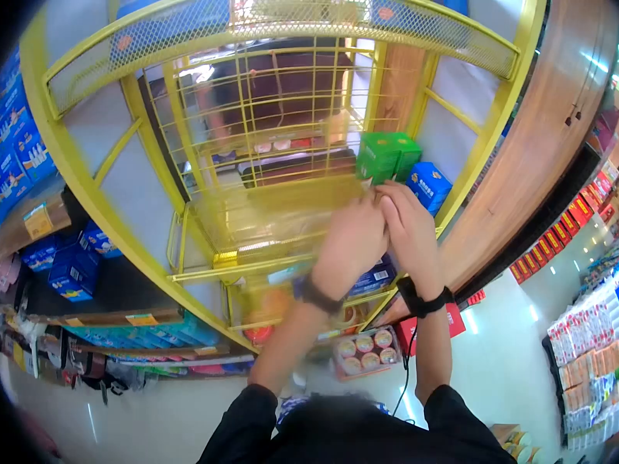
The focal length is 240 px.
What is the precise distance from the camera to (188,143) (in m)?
0.483

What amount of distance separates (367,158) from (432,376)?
41.1 centimetres

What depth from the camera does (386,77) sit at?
0.455 m

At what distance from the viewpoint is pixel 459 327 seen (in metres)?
1.049

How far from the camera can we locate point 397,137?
397 millimetres

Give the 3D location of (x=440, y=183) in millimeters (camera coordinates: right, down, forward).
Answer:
(207, -77, 331)

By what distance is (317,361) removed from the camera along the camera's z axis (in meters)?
1.217

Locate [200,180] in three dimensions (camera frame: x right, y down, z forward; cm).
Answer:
(-29.3, -13.4, 57.9)

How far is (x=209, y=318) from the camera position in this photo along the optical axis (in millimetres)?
474

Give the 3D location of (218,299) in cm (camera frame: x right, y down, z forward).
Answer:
(-25.4, 18.5, 60.2)

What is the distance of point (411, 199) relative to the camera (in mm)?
323

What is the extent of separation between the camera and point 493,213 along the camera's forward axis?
42.8 centimetres

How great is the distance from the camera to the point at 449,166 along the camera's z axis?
0.330 m
